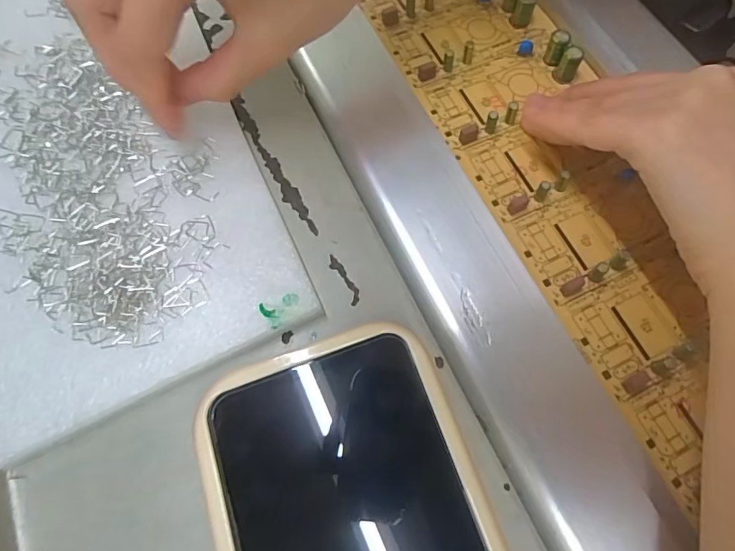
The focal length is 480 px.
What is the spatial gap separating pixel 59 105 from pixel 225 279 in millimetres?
112

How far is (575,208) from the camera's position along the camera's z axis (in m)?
0.21

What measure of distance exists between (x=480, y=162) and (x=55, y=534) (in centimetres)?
21.3

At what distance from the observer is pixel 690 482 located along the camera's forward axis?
6.65 inches

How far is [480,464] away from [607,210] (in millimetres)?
128

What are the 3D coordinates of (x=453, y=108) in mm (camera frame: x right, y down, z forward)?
(44, -85, 235)

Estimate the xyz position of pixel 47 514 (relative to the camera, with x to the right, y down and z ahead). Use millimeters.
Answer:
(-102, 76, 168)

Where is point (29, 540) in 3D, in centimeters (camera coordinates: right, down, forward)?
(-10.5, 8.3, 16.4)

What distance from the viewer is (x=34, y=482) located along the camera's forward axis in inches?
6.75

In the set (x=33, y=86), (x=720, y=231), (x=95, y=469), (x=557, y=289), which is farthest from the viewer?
(x=33, y=86)

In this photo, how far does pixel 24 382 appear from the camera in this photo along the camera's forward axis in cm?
17.2

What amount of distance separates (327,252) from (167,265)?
5.9 centimetres

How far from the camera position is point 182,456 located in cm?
17.3

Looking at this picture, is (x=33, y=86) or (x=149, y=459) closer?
(x=149, y=459)

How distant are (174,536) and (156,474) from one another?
0.02 meters

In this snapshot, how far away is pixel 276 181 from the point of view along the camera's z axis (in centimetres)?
21.2

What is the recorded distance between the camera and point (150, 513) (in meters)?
0.17

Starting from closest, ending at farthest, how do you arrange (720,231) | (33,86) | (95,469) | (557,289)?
(720,231)
(95,469)
(557,289)
(33,86)

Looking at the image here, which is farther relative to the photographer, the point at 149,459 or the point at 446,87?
the point at 446,87

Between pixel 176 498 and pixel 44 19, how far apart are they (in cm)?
22.4

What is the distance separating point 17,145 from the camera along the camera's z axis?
0.683 feet

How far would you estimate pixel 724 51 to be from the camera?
0.58 meters
